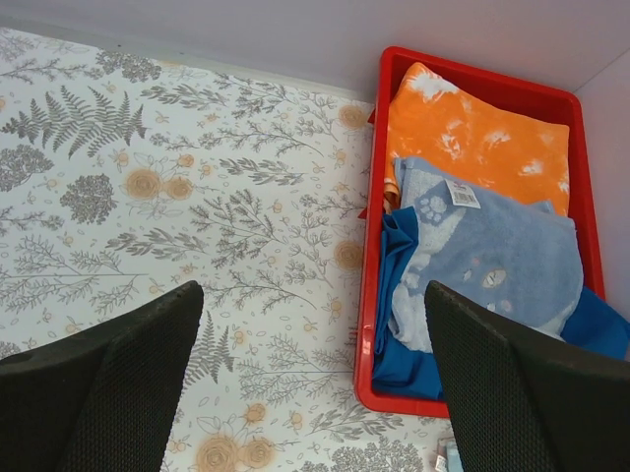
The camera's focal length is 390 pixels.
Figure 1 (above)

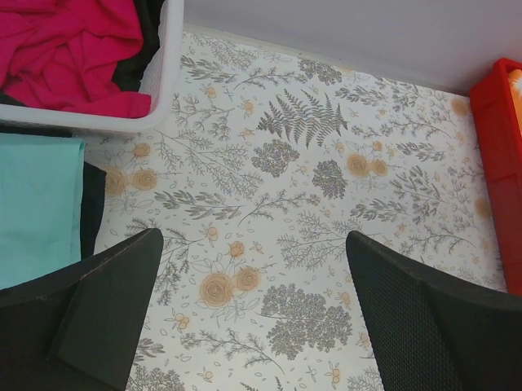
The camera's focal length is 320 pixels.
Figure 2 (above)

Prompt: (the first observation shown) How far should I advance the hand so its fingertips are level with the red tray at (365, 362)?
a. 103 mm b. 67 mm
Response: b

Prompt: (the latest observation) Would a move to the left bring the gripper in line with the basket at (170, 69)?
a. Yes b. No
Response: a

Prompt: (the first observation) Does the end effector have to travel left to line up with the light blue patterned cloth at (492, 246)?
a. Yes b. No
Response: b

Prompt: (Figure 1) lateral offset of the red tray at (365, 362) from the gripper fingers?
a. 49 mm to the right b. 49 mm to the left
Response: a

